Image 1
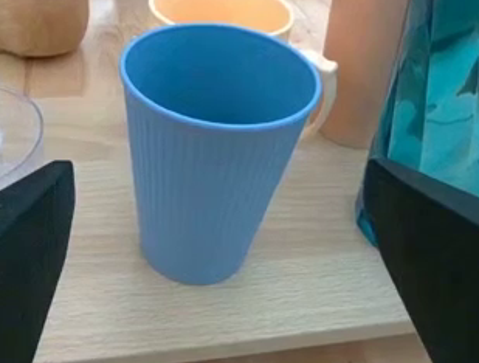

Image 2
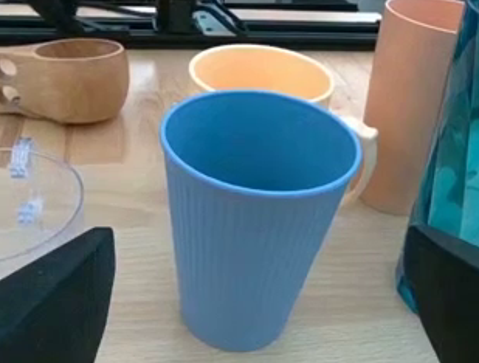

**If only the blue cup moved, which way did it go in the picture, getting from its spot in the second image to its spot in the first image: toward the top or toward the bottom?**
Toward the top.

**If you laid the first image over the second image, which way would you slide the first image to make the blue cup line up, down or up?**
Down.

